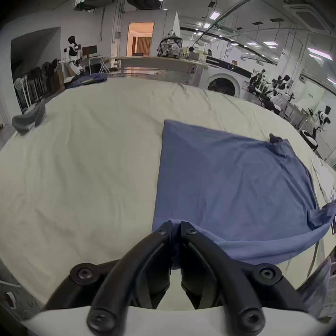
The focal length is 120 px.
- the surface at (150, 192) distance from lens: 0.230 m
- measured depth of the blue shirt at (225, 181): 0.265 m
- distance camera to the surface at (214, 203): 0.231 m
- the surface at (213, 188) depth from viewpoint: 0.251 m
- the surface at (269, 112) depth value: 0.753 m
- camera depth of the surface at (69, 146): 0.263 m
